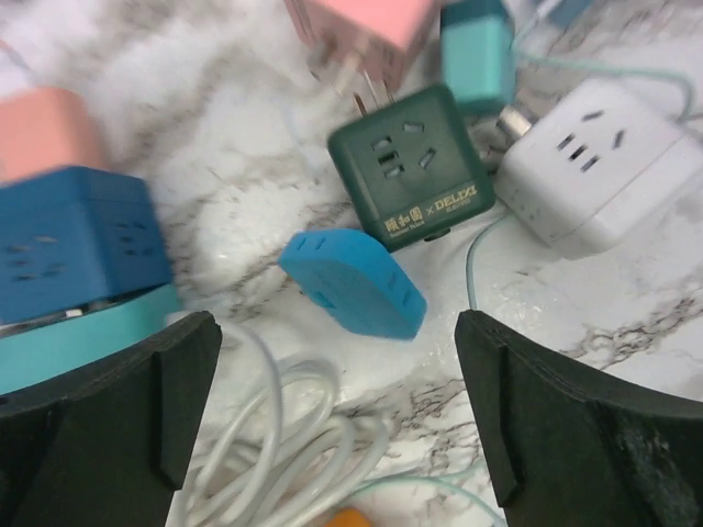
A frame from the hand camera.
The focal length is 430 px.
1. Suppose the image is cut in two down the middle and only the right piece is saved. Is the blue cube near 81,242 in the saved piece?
no
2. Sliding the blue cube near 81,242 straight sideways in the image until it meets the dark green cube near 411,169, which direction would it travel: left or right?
right
